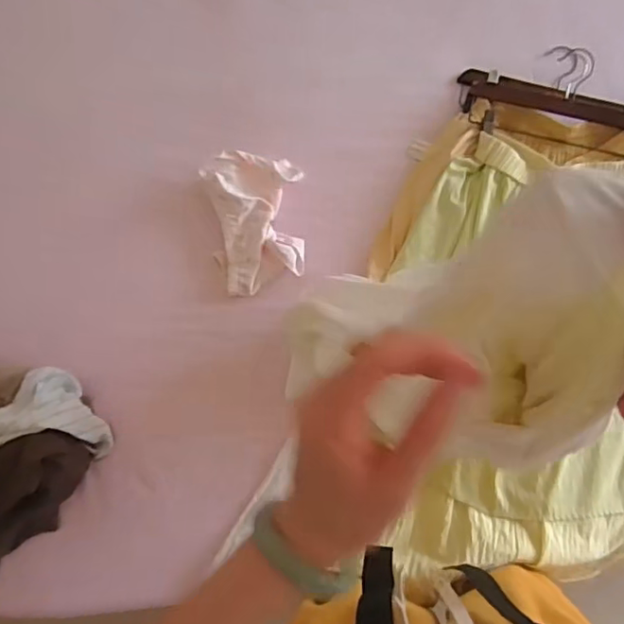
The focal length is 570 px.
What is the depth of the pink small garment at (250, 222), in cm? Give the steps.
Edges: (244, 151), (244, 297)
Physical size ≈ 22.2 cm
Size in the image = 297 - 151 = 146 px
Depth = focal length × physical size / size in the image = 570 × 22.2 / 146 = 86.7 cm
